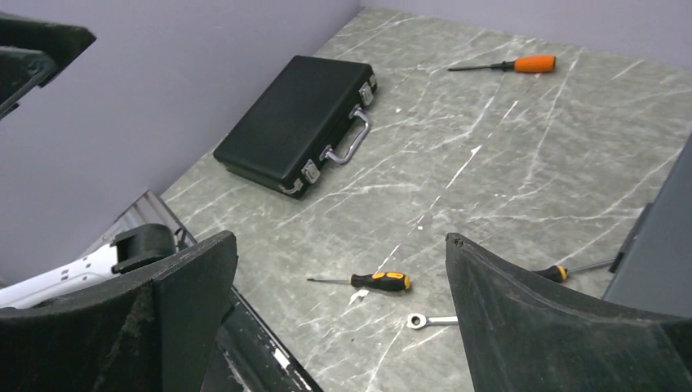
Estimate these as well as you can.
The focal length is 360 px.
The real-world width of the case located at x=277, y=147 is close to 303 millimetres.
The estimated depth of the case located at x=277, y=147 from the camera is 635 millimetres.
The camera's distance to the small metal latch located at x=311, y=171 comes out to 624 millimetres.
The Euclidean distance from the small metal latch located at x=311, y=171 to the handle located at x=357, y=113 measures 145 millimetres.
